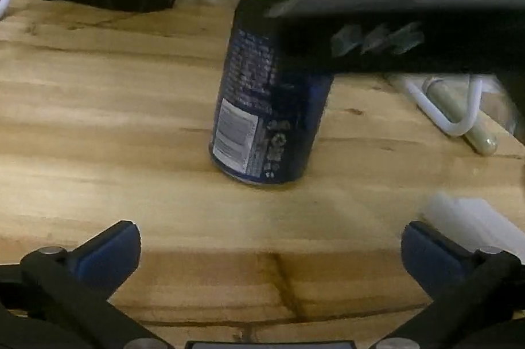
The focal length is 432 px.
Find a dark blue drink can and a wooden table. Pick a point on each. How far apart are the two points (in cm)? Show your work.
Dark blue drink can: pixel (265, 125), depth: about 23.3 cm
Wooden table: pixel (42, 108), depth: about 27.4 cm
Difference in the image plane: about 15.9 cm
Depth difference = 27.4 - 23.3 = 4.1 cm
Total distance = sqrt(difference in the image plane^2 + depth difference^2) = sqrt(15.9^2 + 4.1^2) = 16.4 cm
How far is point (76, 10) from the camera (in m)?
0.504
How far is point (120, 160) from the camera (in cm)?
24.3
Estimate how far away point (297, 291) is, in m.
0.185
